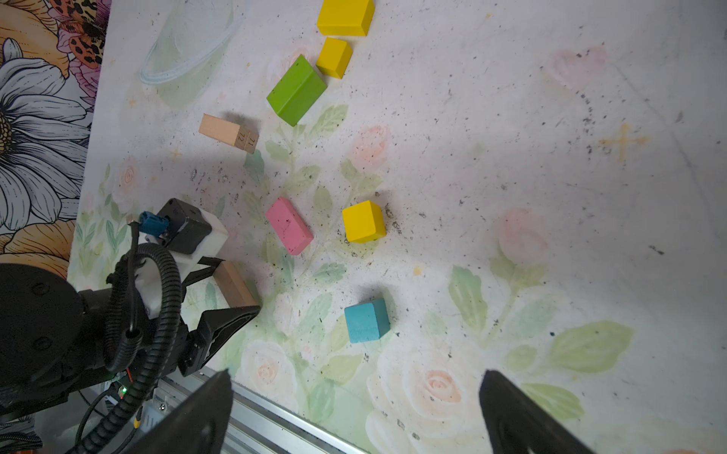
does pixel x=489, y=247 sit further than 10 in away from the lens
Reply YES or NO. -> NO
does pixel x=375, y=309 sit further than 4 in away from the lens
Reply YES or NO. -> YES
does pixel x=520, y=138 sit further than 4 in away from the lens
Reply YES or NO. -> YES
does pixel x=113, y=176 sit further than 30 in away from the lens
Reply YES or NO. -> NO
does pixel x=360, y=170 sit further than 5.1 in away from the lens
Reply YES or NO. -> YES
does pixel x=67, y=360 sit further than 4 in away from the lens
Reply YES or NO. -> YES
